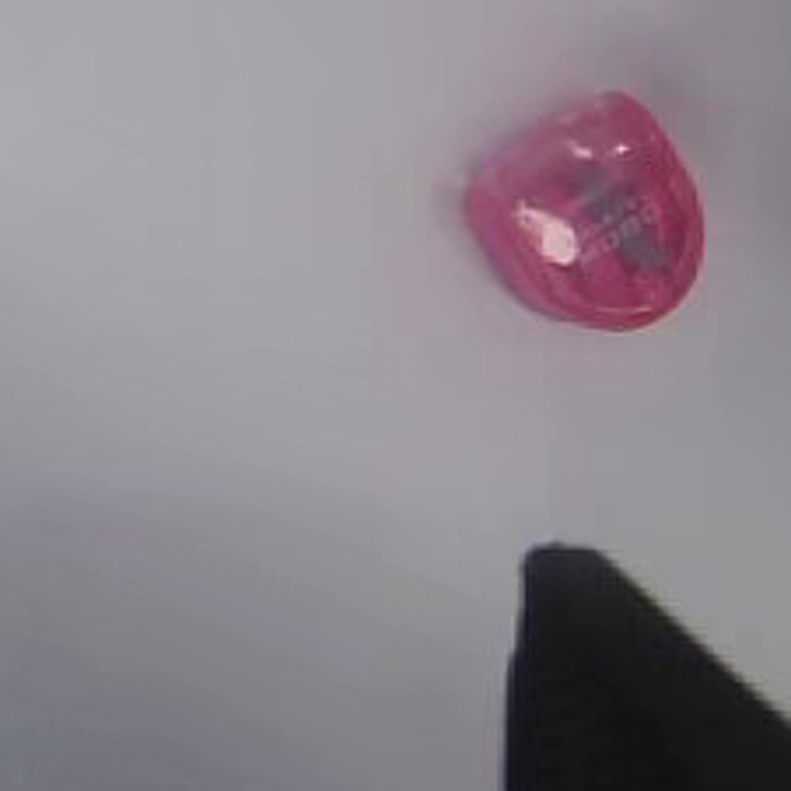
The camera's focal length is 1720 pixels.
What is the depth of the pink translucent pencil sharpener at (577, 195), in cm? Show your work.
Physical size ≈ 4.2 cm
Endpoints: (534, 123), (653, 321)
Size in pixels = √((653 − 534)² + (321 − 123)²) = 231 px
Depth = focal length × physical size ÷ size in pixels = 1720 × 4.2 ÷ 231 = 31.3 cm
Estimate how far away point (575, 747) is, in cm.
10.2
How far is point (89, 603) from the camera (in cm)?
31.5
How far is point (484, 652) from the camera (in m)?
0.33
